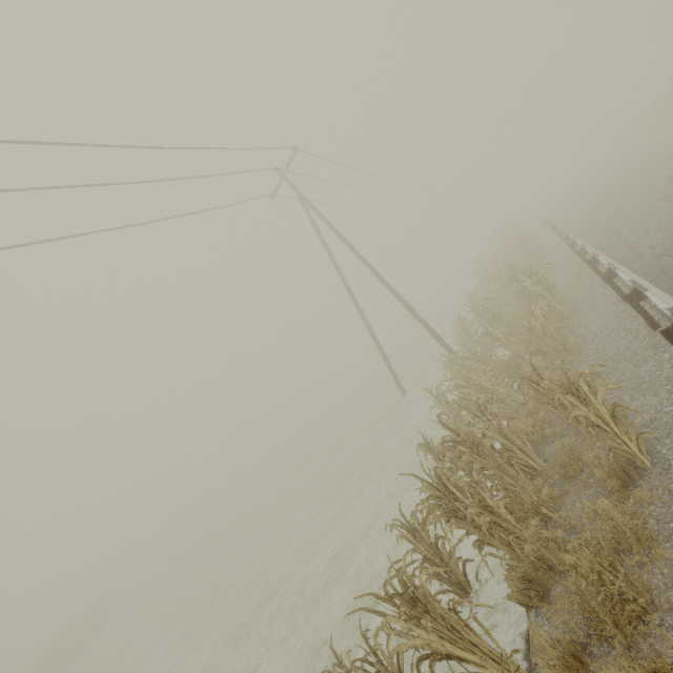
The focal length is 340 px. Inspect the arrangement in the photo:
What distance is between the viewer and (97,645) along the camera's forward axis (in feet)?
82.6

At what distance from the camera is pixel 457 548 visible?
693cm

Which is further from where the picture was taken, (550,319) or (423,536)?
(550,319)

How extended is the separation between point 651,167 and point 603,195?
10.6 feet

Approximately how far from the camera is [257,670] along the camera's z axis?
8.61m

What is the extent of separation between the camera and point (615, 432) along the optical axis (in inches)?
175

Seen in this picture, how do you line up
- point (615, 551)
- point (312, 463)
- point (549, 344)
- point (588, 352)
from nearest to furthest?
point (615, 551), point (588, 352), point (549, 344), point (312, 463)

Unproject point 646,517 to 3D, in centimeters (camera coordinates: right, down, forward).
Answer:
(333, 195, 362)

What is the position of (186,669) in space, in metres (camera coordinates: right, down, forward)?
(-5.20, 11.56, 11.69)

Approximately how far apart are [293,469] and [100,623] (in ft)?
76.4

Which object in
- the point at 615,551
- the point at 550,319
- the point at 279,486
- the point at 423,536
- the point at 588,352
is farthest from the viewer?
the point at 279,486

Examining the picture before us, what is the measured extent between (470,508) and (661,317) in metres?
5.87

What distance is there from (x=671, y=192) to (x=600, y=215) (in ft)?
16.8

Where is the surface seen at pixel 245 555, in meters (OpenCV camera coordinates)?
(-4.58, 11.04, 16.94)

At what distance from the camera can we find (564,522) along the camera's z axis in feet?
14.9

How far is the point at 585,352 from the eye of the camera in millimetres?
7793

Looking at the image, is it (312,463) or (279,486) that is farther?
(279,486)

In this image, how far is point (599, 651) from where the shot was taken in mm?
3271

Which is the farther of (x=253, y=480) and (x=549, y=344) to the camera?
(x=253, y=480)

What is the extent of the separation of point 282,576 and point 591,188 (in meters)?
30.5

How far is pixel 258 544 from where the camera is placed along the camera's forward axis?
55.7ft
